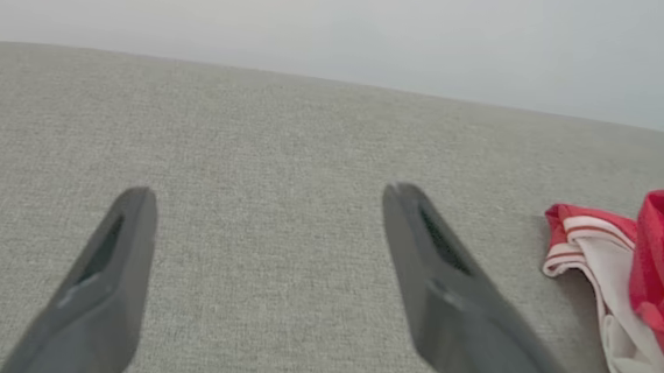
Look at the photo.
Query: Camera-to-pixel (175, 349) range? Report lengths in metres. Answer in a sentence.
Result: It's roughly 0.249 metres from the lens.
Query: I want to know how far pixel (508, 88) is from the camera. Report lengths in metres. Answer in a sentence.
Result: The depth is 0.730 metres.
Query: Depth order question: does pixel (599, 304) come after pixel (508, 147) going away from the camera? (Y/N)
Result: N.
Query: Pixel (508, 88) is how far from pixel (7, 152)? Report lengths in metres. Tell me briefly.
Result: Roughly 0.586 metres.
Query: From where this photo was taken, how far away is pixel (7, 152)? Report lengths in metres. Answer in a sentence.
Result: The camera is 0.331 metres from pixel (7, 152).
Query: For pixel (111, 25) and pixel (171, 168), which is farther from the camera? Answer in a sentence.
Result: I'd go with pixel (111, 25).
